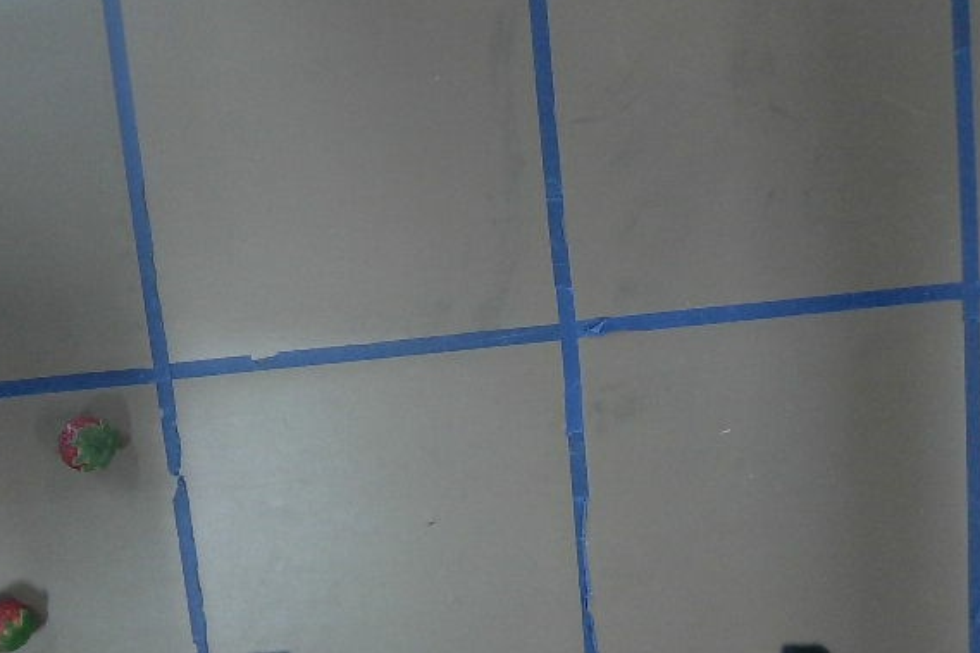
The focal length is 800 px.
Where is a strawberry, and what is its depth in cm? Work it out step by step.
Location: (86, 441)
Opposite edges: (71, 468), (102, 421)
Apparent size = √((102 - 71)² + (468 - 421)²) = 56 px
Real size ≈ 3.2 cm
Depth = focal length × real size / apparent size = 800 × 3.2 / 56 = 45.7 cm
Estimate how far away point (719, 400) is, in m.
0.478
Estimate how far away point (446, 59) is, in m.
0.456
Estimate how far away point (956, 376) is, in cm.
47.4
